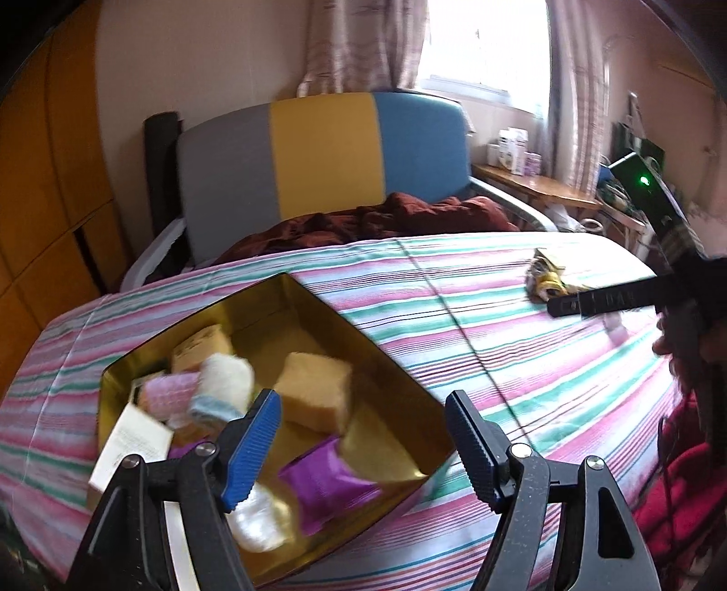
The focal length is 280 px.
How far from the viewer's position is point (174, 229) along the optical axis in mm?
780

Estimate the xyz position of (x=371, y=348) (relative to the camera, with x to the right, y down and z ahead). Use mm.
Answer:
(9, 27, 242)

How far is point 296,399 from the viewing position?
214 millimetres

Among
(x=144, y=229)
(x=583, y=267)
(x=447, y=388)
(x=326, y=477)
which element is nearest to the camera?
(x=326, y=477)

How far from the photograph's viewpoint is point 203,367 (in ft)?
0.740

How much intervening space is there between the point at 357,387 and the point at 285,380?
0.238 feet

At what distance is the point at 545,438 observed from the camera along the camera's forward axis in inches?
7.95

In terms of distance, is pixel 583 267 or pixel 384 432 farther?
pixel 583 267

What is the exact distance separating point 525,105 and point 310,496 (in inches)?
76.66

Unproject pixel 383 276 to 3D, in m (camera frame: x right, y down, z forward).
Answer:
(0.034, -0.062, 0.417)

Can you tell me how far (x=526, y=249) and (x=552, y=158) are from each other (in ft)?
4.426

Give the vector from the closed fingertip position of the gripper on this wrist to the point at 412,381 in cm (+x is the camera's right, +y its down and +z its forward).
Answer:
(3.9, 1.3, 7.7)

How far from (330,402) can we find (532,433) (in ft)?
0.617

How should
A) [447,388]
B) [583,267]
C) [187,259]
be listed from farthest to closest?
[187,259], [583,267], [447,388]

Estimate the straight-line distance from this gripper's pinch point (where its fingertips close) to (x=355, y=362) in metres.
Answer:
0.152

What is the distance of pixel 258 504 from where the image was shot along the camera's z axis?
5.87 inches

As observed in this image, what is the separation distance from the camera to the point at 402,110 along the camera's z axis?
32.68 inches

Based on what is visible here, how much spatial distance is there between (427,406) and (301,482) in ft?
0.357

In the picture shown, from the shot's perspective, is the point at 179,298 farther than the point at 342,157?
No

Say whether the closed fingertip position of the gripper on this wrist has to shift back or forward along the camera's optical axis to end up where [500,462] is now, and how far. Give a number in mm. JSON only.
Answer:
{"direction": "back", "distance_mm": 61}

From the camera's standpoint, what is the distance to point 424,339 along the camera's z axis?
31.2cm

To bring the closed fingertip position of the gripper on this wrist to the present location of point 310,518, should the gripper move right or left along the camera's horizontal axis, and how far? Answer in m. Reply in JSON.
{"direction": "left", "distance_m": 0.033}

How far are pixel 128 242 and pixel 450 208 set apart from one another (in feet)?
4.851

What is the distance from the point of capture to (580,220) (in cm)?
102.0

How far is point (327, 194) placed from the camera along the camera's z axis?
3.011ft

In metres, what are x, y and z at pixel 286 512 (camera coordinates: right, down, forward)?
(-0.058, 0.150, 0.173)

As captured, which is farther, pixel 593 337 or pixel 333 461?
pixel 593 337
